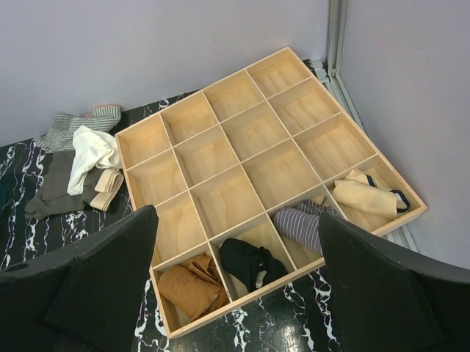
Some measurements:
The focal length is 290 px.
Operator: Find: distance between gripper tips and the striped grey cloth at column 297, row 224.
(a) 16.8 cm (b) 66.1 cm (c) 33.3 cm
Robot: c
